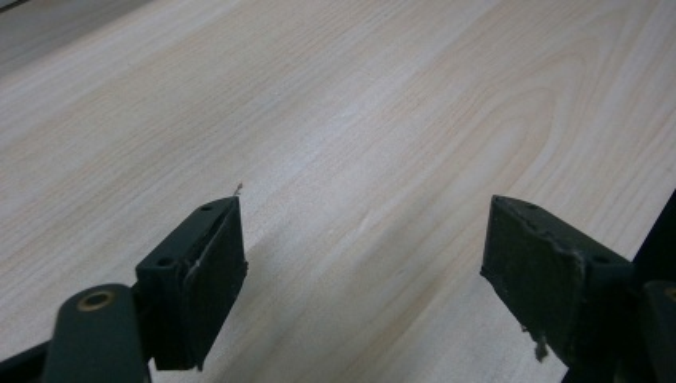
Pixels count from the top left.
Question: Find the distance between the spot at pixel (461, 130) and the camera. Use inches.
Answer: 5.6

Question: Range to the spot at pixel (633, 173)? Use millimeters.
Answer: 142

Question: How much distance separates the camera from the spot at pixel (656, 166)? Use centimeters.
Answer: 14.4

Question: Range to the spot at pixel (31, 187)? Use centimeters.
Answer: 11.8

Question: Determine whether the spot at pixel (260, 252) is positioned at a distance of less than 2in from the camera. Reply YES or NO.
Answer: NO

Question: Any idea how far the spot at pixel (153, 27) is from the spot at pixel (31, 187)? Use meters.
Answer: 0.080

